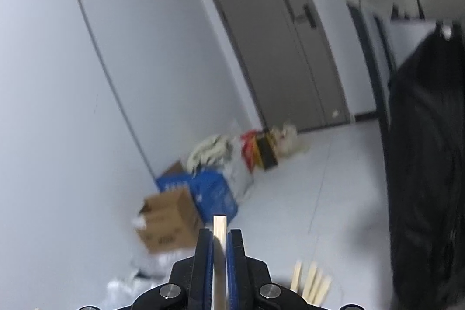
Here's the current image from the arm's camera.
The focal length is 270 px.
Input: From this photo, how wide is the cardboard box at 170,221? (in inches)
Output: Measured across, the cardboard box at 170,221 comes to 12 inches.
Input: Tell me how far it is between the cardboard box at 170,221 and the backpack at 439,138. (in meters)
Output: The direct distance between the cardboard box at 170,221 and the backpack at 439,138 works out to 1.06 meters.
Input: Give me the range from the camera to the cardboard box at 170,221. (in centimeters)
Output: From the lens, the cardboard box at 170,221 is about 114 centimeters away.
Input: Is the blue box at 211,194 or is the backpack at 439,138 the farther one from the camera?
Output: Comparing the backpack at 439,138 and the blue box at 211,194, the more distant object is the blue box.
